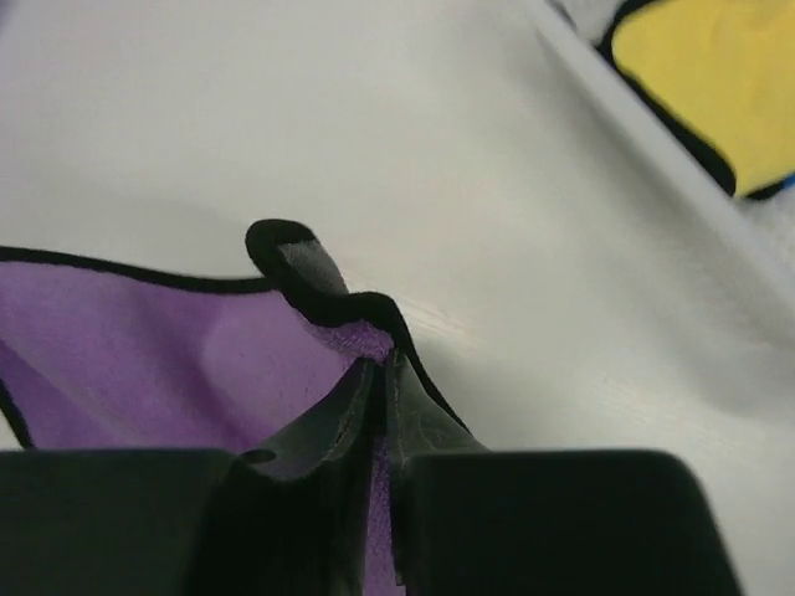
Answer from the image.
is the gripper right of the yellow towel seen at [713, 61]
No.
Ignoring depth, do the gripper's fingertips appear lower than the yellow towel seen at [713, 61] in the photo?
Yes.
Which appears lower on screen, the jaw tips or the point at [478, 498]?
The point at [478, 498].
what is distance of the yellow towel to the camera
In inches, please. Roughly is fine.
Roughly 11 in.
